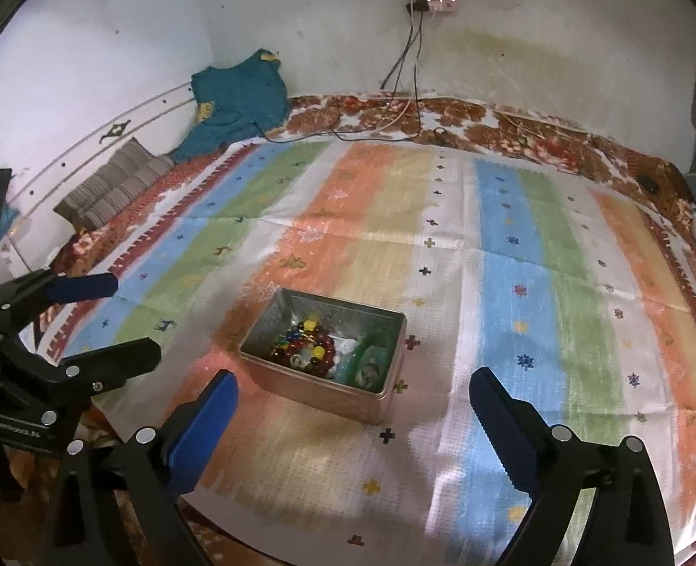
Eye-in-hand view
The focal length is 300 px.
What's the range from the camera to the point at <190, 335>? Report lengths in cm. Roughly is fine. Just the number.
34
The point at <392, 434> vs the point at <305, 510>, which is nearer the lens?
point at <305, 510>
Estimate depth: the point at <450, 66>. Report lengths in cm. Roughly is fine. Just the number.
78
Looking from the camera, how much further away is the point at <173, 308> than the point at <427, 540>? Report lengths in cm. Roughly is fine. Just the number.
21
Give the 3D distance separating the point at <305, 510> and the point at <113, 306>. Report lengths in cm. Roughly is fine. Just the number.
44
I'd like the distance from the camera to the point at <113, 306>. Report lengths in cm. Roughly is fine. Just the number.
39
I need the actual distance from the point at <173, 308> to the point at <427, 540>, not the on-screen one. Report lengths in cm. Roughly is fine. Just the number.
42
